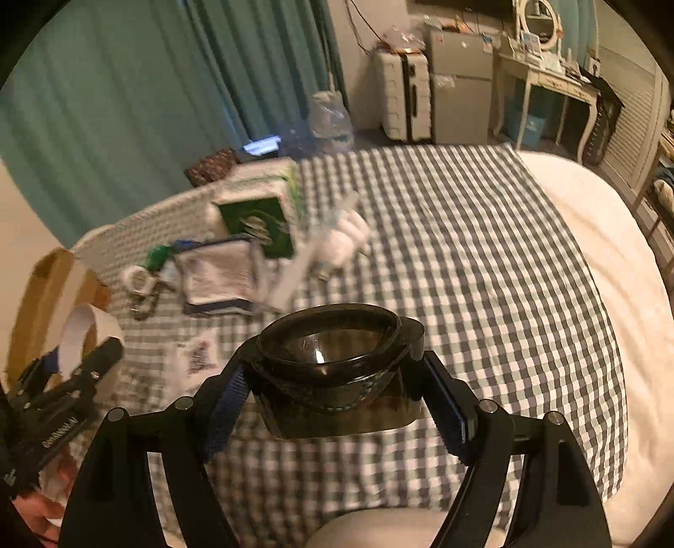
At what distance from the camera does the dark glassy container at pixel (337, 367) appear in cm? Answer: about 8.4 centimeters
the depth at the spot at pixel (295, 130) in cm? Answer: about 138.6 centimeters
Please compute the straight-line distance between the dark glassy container at pixel (337, 367) and the spot at pixel (129, 192). Answer in cm. Answer: about 117.1 centimeters
Tell me the distance from the camera to the spot at pixel (471, 100). Answer in cm. Answer: about 109.5 centimeters
What depth would a depth sensor at the camera report for the spot at pixel (129, 192) in cm? Answer: about 76.7 centimeters
Which one is deeper in the image, the spot at pixel (485, 373) or the spot at pixel (201, 398)? Answer: the spot at pixel (485, 373)
What is the Euclidean distance between the spot at pixel (201, 398) and the spot at pixel (485, 373) in cm? Answer: about 22.2 centimeters
